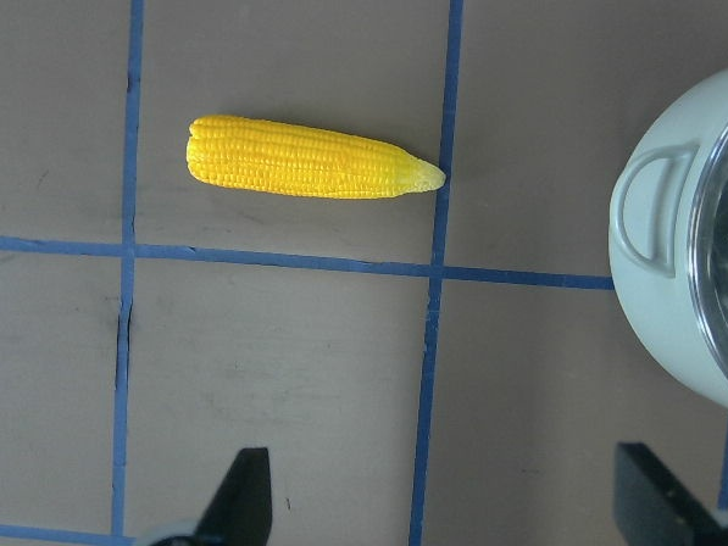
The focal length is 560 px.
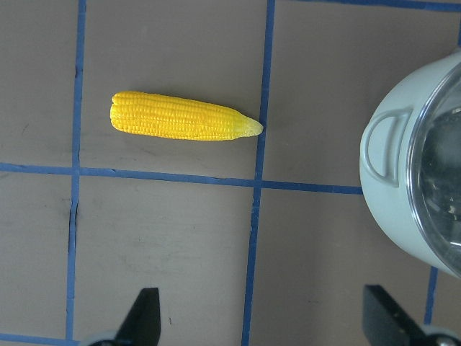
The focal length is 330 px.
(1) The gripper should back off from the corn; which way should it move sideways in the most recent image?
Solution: Right
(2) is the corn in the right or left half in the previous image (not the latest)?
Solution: Left
